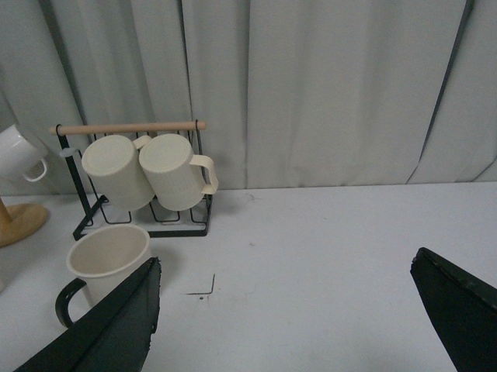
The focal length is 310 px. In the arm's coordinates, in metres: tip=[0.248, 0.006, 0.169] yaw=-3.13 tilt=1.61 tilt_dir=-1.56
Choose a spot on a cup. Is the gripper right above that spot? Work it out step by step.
Cup: at (169, 163)
Spot straight below the gripper: below the image
Error right in the image ~ -0.119 m
Error up in the image ~ 0.309 m
Image right, in the arm's axes = (cos(yaw), sin(yaw)) = (cos(-3.13), sin(-3.13)) = (-1.000, -0.012)
Image up, in the arm's axes = (-sin(yaw), cos(yaw)) = (0.012, -1.000)
Move = error right * image right + error up * image up = -0.119 * (-1.000, -0.012) + 0.309 * (0.012, -1.000) = (0.123, -0.308) m
Target = tip + move = (0.248, 0.006) + (0.123, -0.308) = (0.371, -0.302) m
Distance to move = sqrt(0.123**2 + (-0.308)**2) = 0.332 m
Lined up (within 0.02 m)? 0.332 >= 0.02, so no
